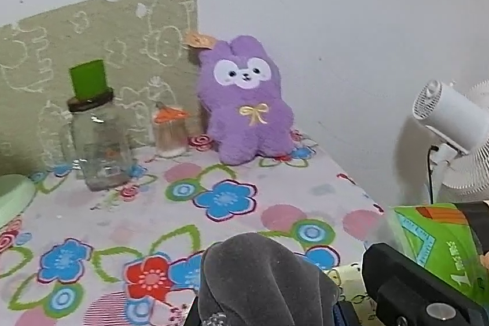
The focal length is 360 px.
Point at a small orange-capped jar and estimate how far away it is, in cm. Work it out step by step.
Position in the image: (170, 132)
Endpoints: (152, 130), (188, 131)
Apparent size = √((188 − 152)² + (131 − 130)²) = 36 px
Physical size ≈ 5.8 cm
Distance from the camera = focal length × physical size ÷ apparent size = 360 × 5.8 ÷ 36 = 58.0 cm
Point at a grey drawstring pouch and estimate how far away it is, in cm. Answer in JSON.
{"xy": [266, 303], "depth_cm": 9.4}
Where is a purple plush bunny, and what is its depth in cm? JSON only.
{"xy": [245, 99], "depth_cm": 51.4}
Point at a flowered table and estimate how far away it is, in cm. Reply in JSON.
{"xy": [128, 216], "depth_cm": 43.8}
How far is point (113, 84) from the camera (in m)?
0.545
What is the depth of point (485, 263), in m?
0.105
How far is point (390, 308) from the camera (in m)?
0.090
